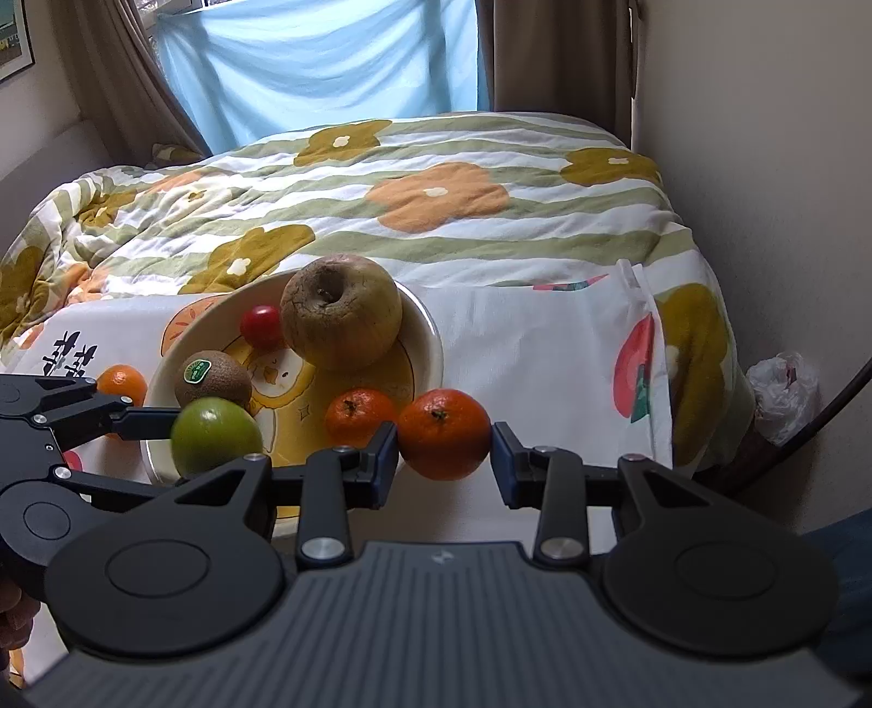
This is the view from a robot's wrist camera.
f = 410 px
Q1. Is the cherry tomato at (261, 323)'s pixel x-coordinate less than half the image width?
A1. Yes

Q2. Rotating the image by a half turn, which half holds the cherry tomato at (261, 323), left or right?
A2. Right

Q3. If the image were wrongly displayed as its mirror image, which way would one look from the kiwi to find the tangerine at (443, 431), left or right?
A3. Left

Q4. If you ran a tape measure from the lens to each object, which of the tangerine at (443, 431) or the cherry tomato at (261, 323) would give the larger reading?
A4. The cherry tomato

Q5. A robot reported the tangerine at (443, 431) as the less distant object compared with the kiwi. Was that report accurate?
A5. Yes

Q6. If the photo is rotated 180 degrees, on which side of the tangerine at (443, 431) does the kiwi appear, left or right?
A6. Right

